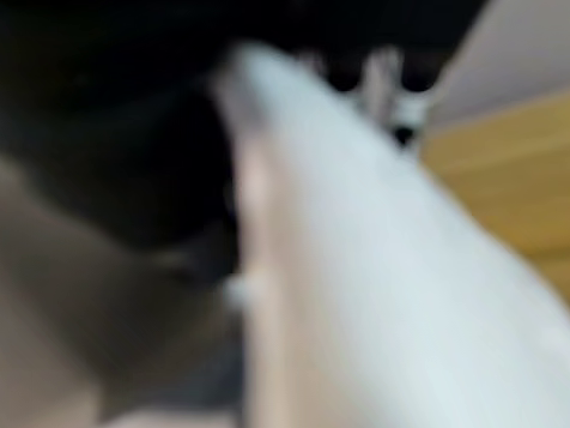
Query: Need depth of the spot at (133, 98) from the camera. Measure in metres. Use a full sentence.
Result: From the lens, the spot at (133, 98) is about 0.059m away.
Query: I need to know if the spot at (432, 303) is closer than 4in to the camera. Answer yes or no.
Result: Yes.
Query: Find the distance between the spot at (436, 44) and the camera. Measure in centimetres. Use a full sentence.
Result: From where the picture was taken, the spot at (436, 44) is about 7.2cm away.
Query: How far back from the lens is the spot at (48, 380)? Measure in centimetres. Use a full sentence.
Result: Measured from the camera, the spot at (48, 380) is 11.0cm away.
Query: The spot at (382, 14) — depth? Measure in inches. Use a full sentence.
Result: The distance between the lens and the spot at (382, 14) is 2.6in.
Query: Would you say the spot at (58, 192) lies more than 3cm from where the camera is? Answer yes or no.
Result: Yes.
